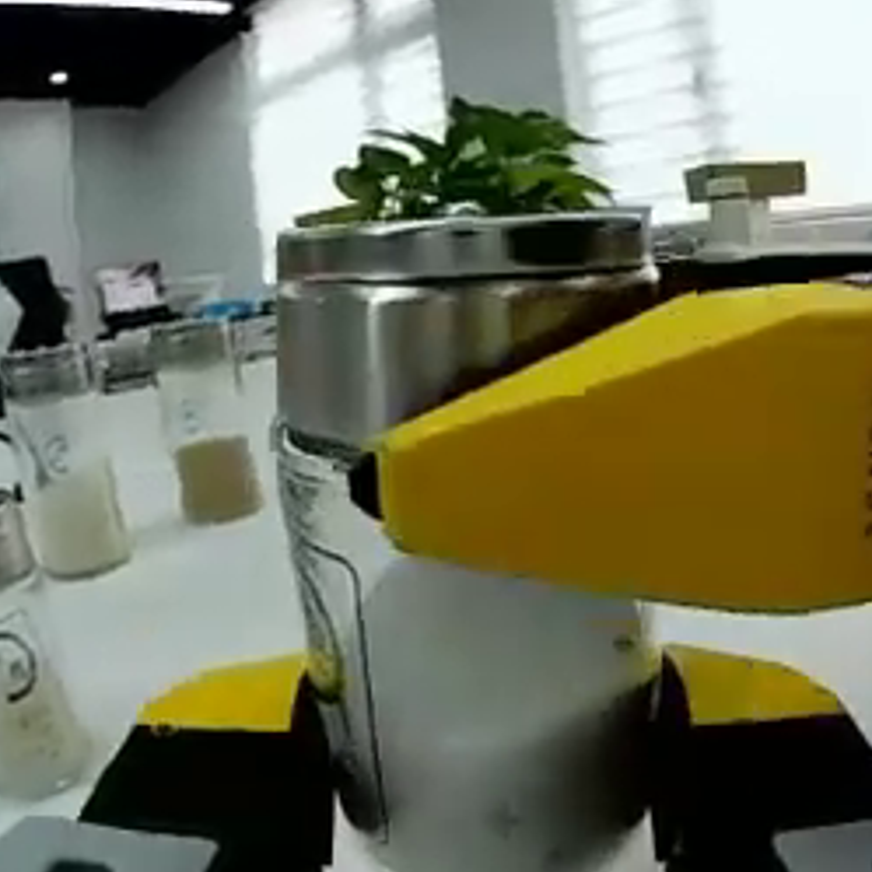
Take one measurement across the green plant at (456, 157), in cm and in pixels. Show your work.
True size ≈ 30.5 cm
Edges: (354, 163), (574, 152)
Size in the image = sqrt((574 - 354)^2 + (163 - 152)^2) = 220 px
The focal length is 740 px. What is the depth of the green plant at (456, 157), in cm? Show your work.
Depth = focal length * true size / size in the image = 740 * 30.5 / 220 = 102.6 cm
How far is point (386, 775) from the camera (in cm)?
7.6
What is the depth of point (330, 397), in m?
0.071
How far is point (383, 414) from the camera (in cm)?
6.7
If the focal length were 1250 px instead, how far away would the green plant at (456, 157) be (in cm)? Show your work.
Depth = focal length * true size / size in the image = 1250 * 30.5 / 220 = 173.3 cm
